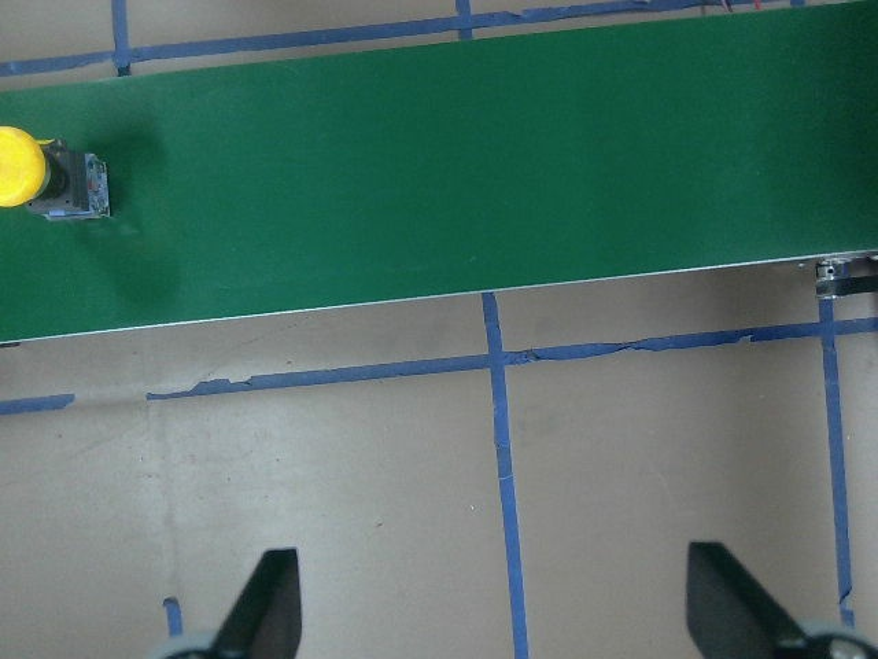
Prompt: If the end effector should aim straight at the yellow button, what in-plane move is needed?
Response: 21.7 cm to the left, 11.8 cm up

Prompt: How far in front of the end effector tip, along its axis, is the yellow button?
Response: 16.1 cm

